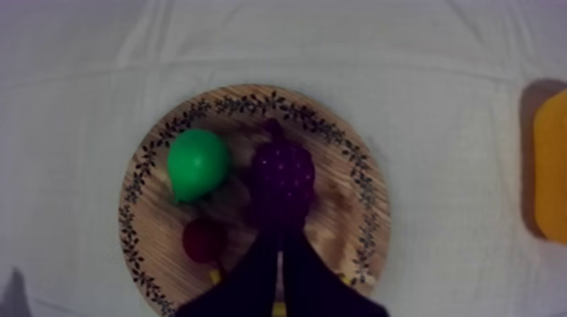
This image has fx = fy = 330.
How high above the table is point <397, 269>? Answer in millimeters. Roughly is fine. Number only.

0

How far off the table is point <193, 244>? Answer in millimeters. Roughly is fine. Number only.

40

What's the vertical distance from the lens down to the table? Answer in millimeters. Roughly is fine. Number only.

354

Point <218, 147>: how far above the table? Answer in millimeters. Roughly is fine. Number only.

44

